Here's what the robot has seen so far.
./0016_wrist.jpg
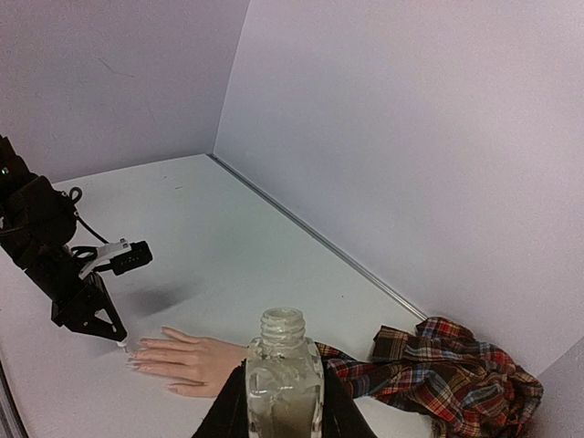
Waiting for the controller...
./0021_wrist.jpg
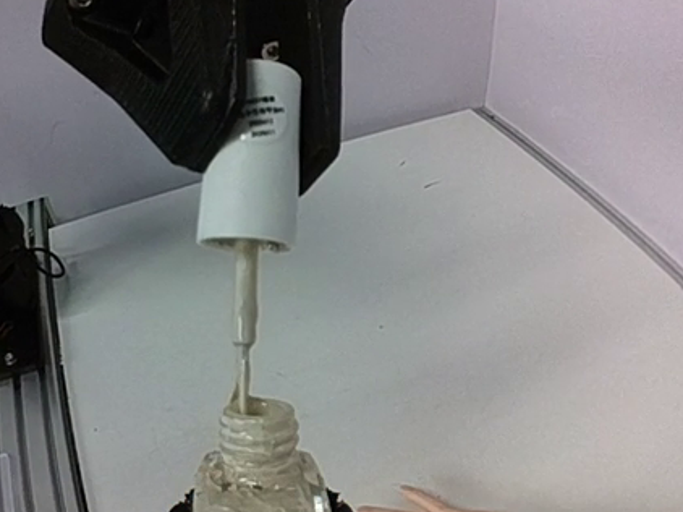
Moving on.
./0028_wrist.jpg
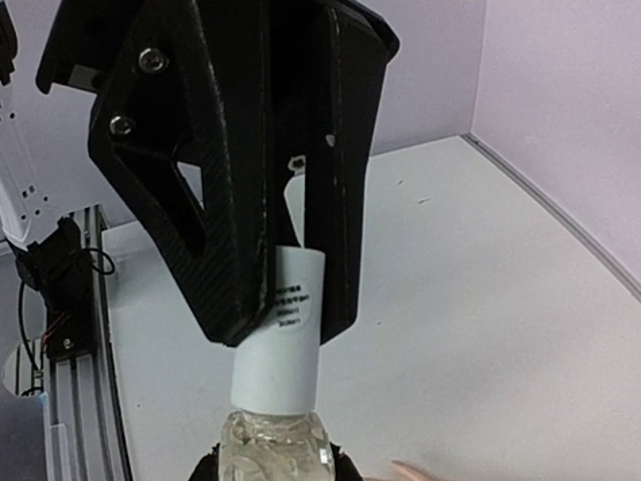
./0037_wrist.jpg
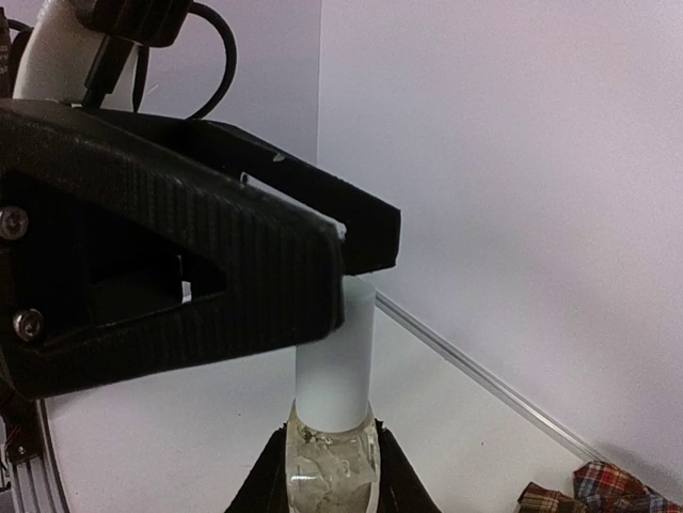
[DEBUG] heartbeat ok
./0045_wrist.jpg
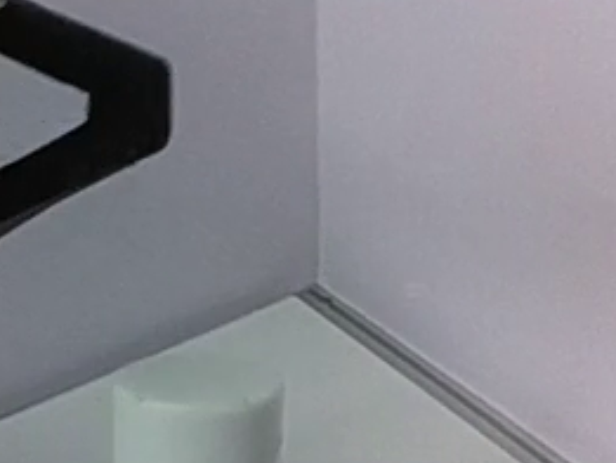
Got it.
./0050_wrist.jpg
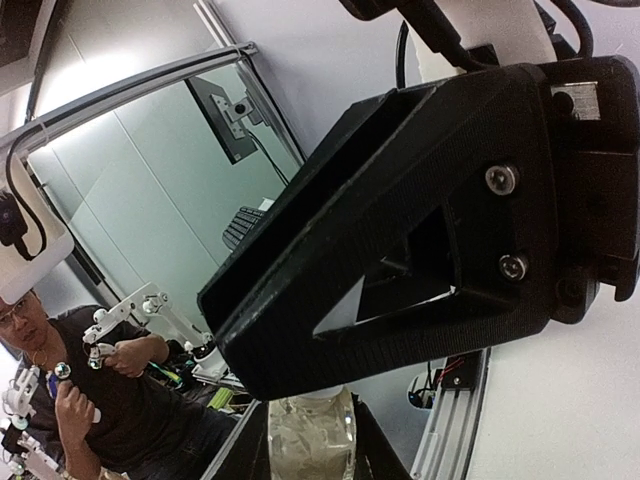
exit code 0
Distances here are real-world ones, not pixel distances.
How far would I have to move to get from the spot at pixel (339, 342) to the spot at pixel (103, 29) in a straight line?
Between the spot at pixel (339, 342) and the spot at pixel (103, 29), the distance is 72.2 inches.
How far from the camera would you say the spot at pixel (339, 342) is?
Seen from the camera, the spot at pixel (339, 342) lies at a depth of 2.5 inches.
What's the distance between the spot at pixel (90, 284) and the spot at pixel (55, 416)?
Straight-line distance, the spot at pixel (90, 284) to the spot at pixel (55, 416): 112.6 inches.
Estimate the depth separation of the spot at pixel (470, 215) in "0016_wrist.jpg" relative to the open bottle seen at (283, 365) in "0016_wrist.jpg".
Compared with the open bottle seen at (283, 365) in "0016_wrist.jpg", the spot at pixel (470, 215) in "0016_wrist.jpg" is farther from the lens by 19.1 inches.
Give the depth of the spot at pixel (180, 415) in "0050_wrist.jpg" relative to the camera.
The distance between the camera and the spot at pixel (180, 415) in "0050_wrist.jpg" comes out to 37.5 inches.
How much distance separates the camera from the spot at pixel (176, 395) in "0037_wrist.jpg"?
The spot at pixel (176, 395) in "0037_wrist.jpg" is at a depth of 22.4 inches.
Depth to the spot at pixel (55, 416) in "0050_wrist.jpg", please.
The z-distance from the camera to the spot at pixel (55, 416) in "0050_wrist.jpg" is 26.4 inches.
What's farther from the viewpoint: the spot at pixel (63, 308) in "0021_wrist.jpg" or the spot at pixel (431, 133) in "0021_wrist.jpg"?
Between the spot at pixel (63, 308) in "0021_wrist.jpg" and the spot at pixel (431, 133) in "0021_wrist.jpg", the greater distance from the camera belongs to the spot at pixel (431, 133) in "0021_wrist.jpg".
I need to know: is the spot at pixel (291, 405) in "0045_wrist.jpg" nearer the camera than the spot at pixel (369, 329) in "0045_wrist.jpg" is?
yes
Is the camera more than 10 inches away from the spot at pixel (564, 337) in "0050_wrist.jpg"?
yes
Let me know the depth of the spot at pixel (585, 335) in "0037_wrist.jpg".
The distance from the camera to the spot at pixel (585, 335) in "0037_wrist.jpg" is 18.7 inches.
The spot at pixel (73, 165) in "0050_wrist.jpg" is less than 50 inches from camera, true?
no
